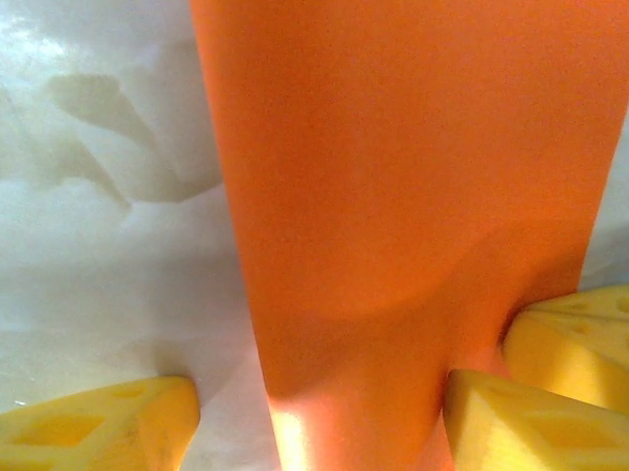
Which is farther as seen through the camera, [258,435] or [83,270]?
[258,435]

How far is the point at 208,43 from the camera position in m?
0.061

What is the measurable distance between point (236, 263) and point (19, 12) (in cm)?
4.9

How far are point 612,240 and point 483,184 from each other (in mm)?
52

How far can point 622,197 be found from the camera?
0.105 meters

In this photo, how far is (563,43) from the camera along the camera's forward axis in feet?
0.258

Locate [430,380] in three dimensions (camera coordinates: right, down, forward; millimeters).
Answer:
(28, 35, 101)

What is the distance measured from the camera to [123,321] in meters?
0.078

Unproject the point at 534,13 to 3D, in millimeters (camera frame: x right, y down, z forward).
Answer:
(39, -39, 74)

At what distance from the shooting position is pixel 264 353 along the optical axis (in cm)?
8.9

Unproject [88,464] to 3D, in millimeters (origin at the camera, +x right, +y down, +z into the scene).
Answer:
(-31, 31, 57)

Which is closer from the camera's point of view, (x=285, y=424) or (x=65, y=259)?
(x=65, y=259)

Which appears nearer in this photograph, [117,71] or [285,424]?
[117,71]

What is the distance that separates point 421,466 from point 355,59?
4.08 inches

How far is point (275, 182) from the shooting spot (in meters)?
0.071

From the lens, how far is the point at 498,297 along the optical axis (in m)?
0.103

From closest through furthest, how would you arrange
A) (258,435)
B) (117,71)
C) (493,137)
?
1. (117,71)
2. (493,137)
3. (258,435)

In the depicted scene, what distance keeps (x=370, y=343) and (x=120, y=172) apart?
0.058 m

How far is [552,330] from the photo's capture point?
9.7 cm

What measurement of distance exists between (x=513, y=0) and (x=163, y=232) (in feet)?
0.237

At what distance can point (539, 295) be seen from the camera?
0.361 ft

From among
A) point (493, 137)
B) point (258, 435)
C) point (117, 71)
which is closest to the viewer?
point (117, 71)
